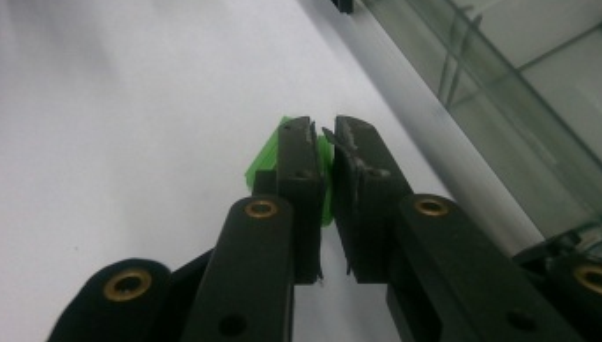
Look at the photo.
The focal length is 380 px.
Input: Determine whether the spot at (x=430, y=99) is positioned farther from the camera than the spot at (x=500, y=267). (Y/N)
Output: Y
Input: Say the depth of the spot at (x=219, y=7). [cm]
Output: 15 centimeters
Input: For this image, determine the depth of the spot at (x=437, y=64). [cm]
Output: 10 centimeters
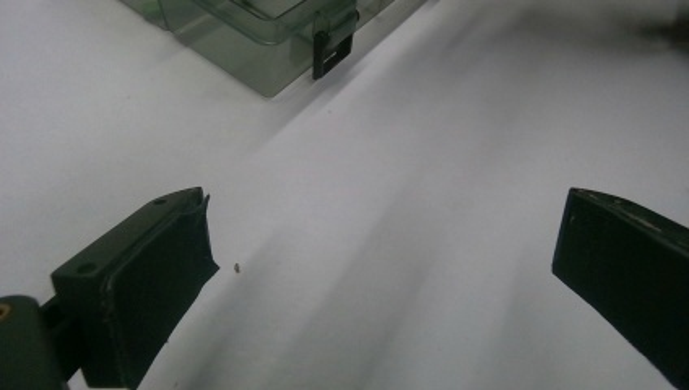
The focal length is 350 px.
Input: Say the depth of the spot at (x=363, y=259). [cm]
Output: 13 centimeters
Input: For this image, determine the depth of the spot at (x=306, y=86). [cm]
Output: 17 centimeters
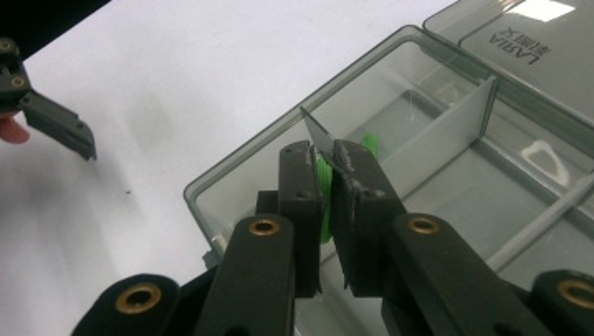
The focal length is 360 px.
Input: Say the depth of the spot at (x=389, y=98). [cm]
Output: 20 centimeters
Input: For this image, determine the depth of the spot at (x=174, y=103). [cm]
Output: 25 centimeters
